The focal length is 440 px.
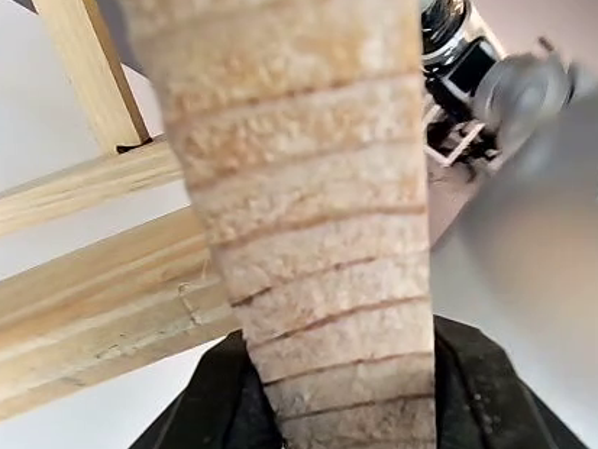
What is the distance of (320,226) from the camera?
0.07m

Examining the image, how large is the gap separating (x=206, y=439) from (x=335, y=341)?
24 millimetres

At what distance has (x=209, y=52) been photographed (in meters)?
0.06

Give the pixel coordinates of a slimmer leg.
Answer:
(77, 23)

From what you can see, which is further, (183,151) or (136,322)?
(136,322)

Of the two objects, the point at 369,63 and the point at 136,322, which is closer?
the point at 369,63

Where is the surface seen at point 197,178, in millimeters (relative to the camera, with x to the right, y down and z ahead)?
(-14, -6, 65)

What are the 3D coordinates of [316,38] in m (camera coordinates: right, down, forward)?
(0.002, -0.023, 0.061)

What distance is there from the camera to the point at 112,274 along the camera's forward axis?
114 millimetres

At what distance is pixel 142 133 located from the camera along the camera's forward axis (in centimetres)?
21.1

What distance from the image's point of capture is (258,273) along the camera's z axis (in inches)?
2.63

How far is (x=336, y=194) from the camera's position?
0.06 metres

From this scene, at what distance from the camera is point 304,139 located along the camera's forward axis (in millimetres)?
63

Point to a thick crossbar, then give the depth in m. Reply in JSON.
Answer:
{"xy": [39, 345], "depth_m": 0.106}

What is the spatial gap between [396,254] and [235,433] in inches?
1.37

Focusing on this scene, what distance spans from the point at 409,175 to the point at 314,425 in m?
0.04

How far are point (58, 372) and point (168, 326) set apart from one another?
0.094 ft

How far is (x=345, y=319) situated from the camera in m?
0.07

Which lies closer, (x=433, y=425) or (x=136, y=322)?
(x=433, y=425)
